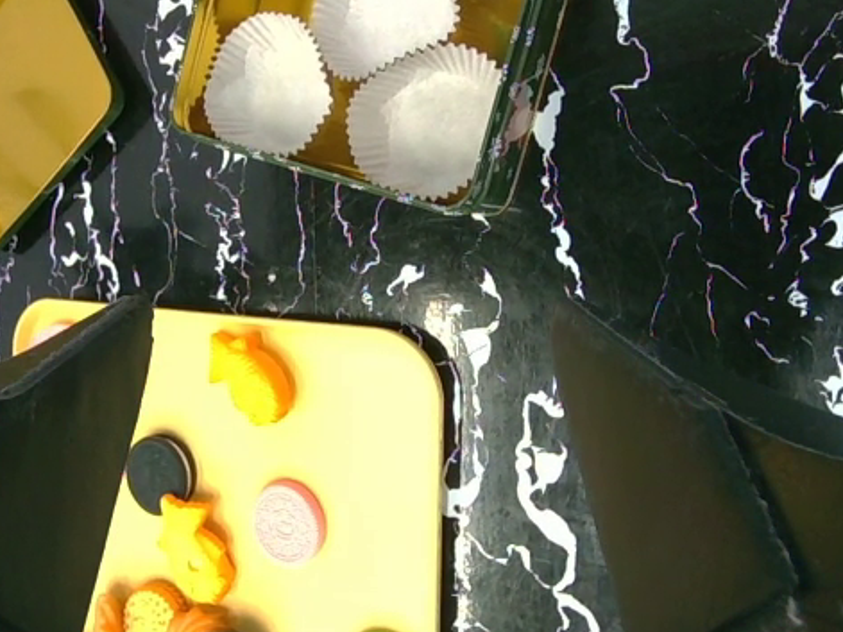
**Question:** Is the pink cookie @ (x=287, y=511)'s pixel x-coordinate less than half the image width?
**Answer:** Yes

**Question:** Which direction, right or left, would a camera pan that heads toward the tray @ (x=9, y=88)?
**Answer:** Left

